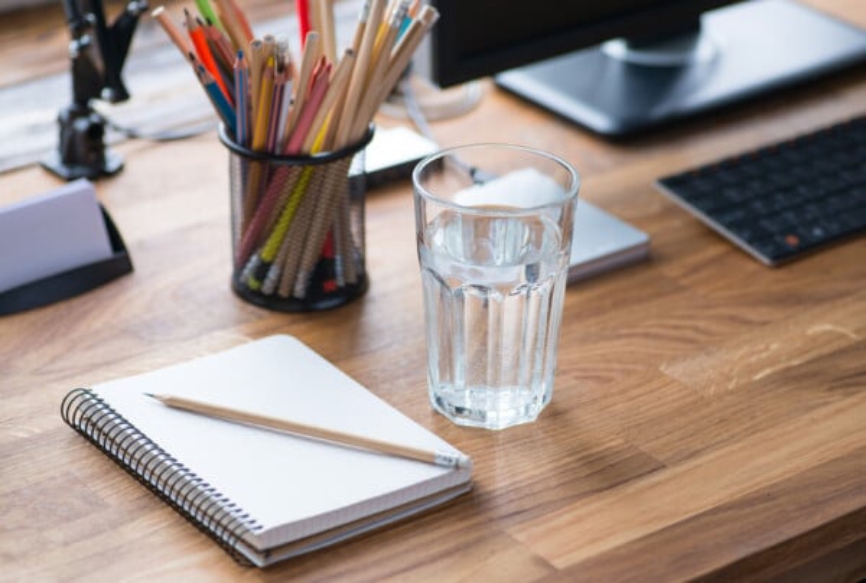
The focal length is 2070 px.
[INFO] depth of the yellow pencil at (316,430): 40 in
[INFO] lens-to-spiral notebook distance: 40 in
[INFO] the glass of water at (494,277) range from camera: 41 in
